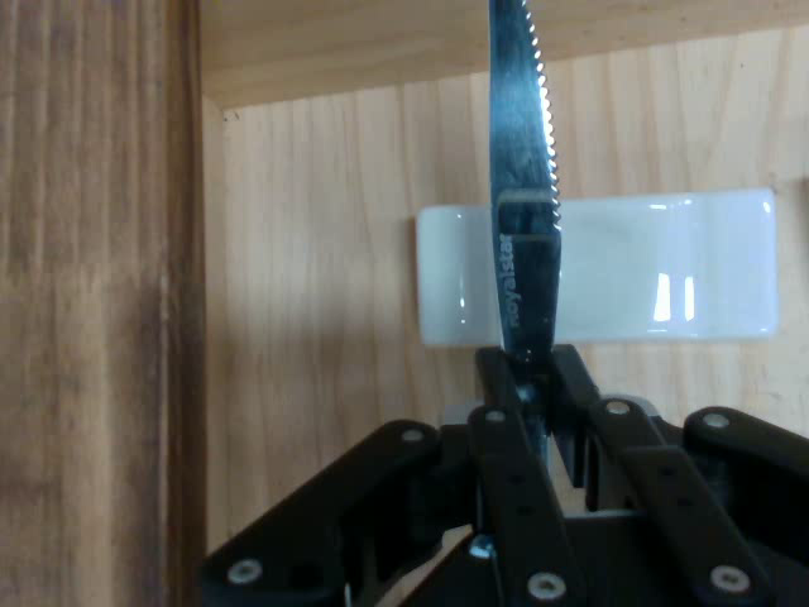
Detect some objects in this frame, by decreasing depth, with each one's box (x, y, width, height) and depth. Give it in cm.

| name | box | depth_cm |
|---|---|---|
| light wooden box | [0, 0, 809, 607] | 26.4 |
| white ceramic dish | [417, 190, 362, 156] | 21.7 |

